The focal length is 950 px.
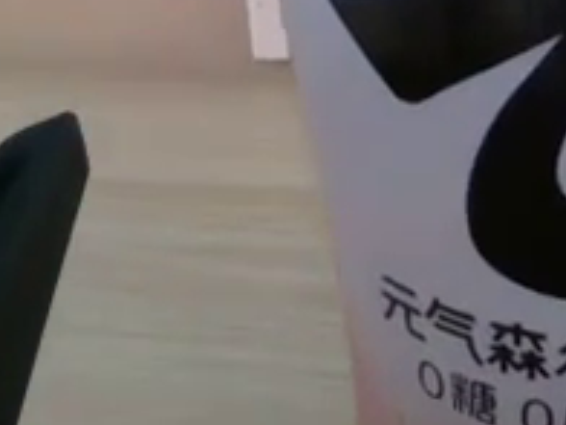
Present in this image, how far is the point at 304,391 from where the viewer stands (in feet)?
0.772

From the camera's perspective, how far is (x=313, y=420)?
22.7cm

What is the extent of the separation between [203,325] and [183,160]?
0.344ft

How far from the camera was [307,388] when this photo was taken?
236 millimetres

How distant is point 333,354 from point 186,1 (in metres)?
0.325

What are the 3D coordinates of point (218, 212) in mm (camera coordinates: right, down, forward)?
(-21, 0, 318)

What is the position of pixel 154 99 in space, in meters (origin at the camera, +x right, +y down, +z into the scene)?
(-0.054, -0.048, 0.412)

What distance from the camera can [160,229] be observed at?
0.312 meters

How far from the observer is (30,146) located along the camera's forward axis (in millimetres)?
115

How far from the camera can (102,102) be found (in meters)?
0.414

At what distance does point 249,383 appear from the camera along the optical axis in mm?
241

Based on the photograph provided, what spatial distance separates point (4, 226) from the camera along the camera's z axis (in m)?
0.103

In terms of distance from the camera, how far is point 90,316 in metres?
0.274

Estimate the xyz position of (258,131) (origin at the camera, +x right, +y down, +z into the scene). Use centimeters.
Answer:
(-0.8, -3.2, 37.3)
